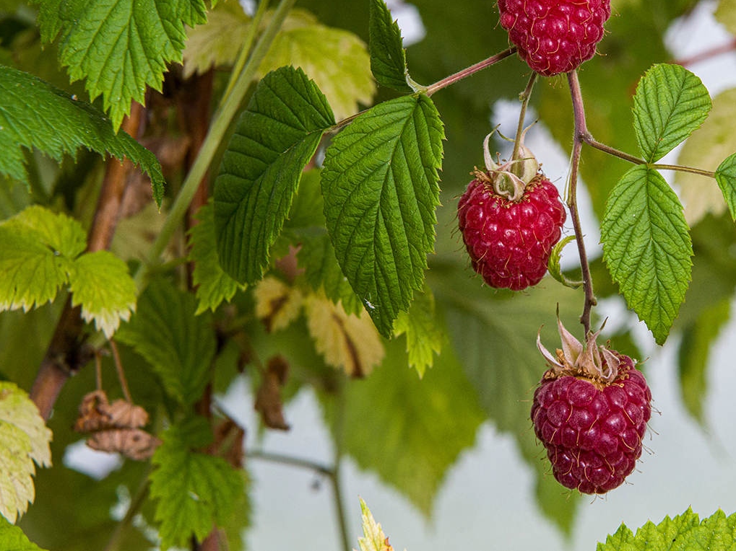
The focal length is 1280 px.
**Question:** How far back from the lens is the yellowing leaf at (288,49)?
**Answer:** 28.1 cm

**Question:** So how far away from us is the raspberry stem at (573,193) in this picture?
**Answer:** 20.5 cm

**Question:** I'm checking: point (687,89) further than 40 cm from the camera? (yes/no)
**Answer:** no

**Question:** Work out how far the raspberry at (591,414) is from the camera's viewpoint.
**Answer:** 21.4 cm

**Question:** How much is the distance from the thin green stem at (245,81) to the raspberry at (591,414)?
**Answer:** 9.7 cm

